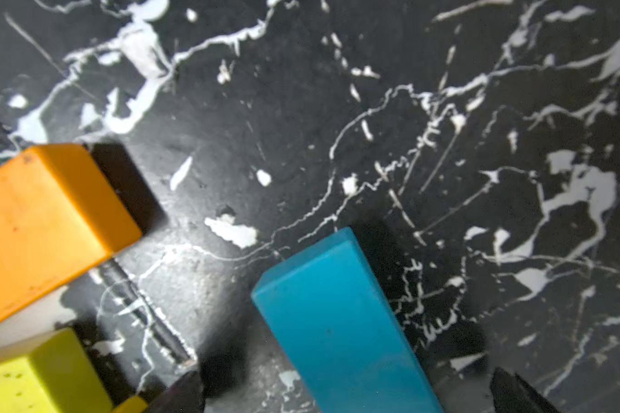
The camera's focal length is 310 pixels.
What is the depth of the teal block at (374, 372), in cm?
8.2
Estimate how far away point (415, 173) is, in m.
0.087
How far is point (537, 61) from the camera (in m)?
0.082
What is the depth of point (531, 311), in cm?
9.7
